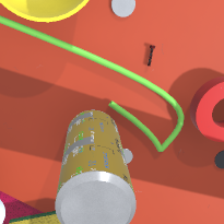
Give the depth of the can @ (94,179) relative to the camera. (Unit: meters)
The depth is 0.175m.
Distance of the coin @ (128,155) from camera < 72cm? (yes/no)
Yes.
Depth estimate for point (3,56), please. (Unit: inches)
I'd estimate 10.9in.
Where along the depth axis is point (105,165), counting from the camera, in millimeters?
186mm.
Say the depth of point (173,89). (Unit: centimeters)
Estimated at 30.1cm.
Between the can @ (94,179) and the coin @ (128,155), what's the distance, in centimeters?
They're about 14.6cm apart.
